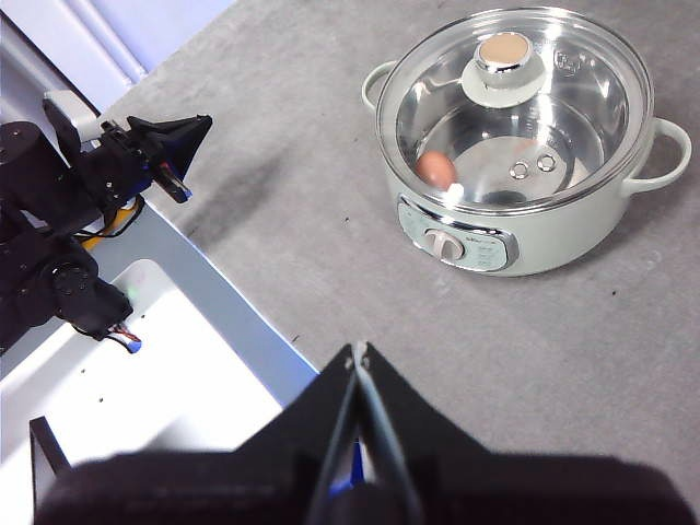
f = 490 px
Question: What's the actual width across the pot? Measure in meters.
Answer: 0.248 m

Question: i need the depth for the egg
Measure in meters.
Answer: 0.528 m

